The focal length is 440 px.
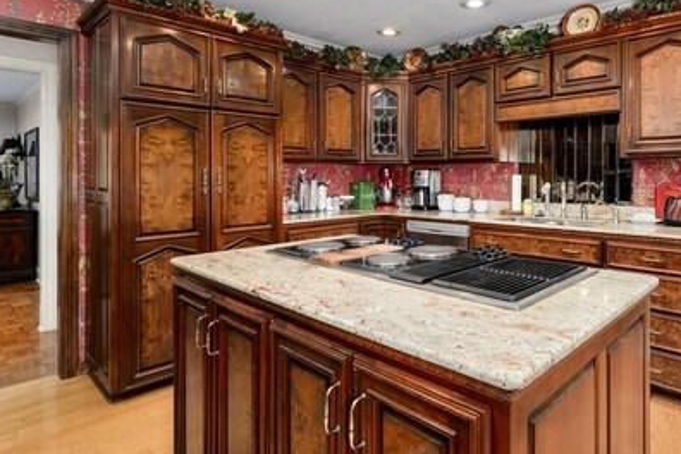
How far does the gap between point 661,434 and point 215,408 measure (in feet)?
6.95

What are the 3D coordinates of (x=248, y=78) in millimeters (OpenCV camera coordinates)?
(-599, -1043, 3085)

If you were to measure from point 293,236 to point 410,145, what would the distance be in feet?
4.80

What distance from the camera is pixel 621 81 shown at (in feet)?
8.27

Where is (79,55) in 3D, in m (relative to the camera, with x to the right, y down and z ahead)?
(-1.64, -1.14, 3.11)

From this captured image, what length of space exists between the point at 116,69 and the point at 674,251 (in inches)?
130

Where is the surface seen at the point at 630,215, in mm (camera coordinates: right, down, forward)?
(2131, -75, 2855)

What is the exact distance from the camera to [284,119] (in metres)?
3.75

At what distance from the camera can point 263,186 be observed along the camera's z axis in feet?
10.7

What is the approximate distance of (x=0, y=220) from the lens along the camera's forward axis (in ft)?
19.6

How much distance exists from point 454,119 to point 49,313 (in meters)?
3.89

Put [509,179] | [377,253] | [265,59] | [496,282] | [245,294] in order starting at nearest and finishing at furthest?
[496,282], [245,294], [377,253], [265,59], [509,179]

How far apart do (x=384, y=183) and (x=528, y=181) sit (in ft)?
5.29

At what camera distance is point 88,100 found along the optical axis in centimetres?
310

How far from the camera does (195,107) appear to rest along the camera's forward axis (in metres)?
2.90

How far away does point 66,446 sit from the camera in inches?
101

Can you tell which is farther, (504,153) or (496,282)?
(504,153)

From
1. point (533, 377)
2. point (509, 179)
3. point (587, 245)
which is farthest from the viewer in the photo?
point (509, 179)

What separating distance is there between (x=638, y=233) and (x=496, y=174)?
1.66 m

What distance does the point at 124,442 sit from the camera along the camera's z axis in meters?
2.54

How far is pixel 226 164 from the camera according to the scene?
307cm

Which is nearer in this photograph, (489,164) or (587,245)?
(587,245)

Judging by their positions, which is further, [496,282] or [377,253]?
[377,253]
